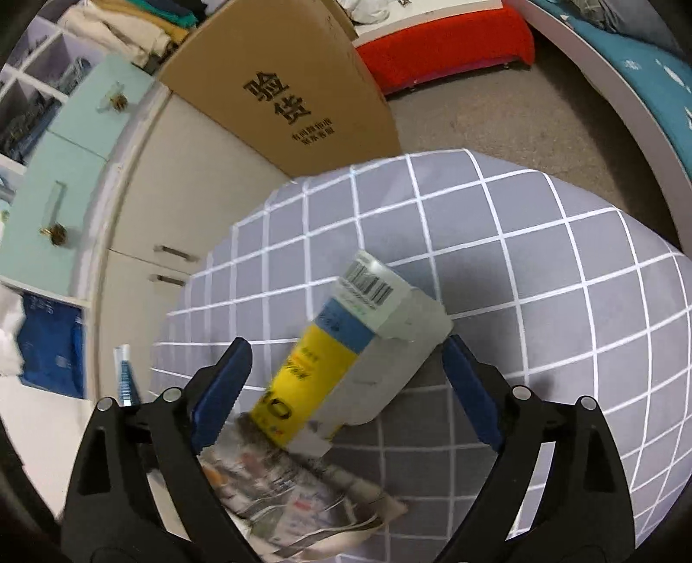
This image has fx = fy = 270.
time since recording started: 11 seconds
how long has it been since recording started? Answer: 11 seconds
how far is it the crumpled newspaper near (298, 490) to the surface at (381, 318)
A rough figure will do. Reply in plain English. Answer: Measured in 3D, the distance from the crumpled newspaper near (298, 490) to the surface at (381, 318) is 103 millimetres.
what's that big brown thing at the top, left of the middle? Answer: a cardboard box
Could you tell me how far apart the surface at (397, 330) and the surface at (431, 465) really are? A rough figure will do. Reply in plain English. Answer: In the real scene, the surface at (397, 330) and the surface at (431, 465) are separated by 82 millimetres, point to point.
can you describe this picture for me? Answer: a gripper with blue pads reaches around a small yellow, blue and white carton on a grey checked surface, with crumpled printed paper nearby and cabinets and a big cardboard box behind.
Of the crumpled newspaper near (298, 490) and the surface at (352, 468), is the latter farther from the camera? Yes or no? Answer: yes
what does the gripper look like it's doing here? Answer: picking up a small carton
